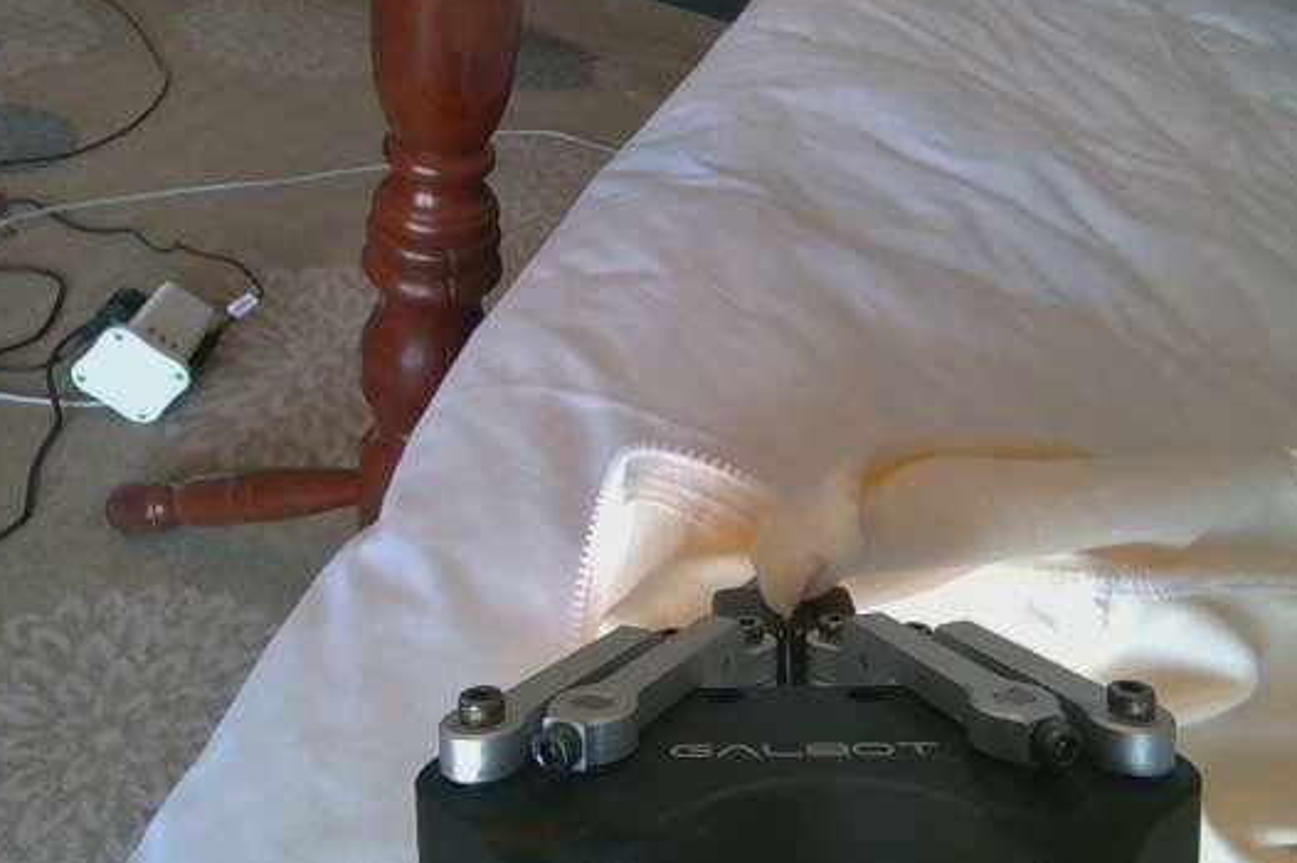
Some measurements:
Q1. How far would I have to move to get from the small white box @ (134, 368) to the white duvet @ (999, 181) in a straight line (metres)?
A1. 0.948

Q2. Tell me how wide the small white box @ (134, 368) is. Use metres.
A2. 0.093

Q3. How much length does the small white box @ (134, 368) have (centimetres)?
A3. 17.0

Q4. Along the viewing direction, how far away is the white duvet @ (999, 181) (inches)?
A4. 25.0

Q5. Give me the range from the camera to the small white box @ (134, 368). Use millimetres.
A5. 1070

